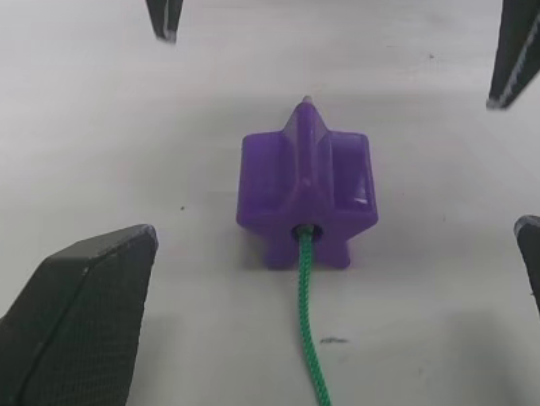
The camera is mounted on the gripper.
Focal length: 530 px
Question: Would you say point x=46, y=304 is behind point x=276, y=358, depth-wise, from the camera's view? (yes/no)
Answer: no

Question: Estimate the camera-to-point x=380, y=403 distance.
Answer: 4.3 in

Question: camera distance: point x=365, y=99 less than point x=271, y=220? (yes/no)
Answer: no

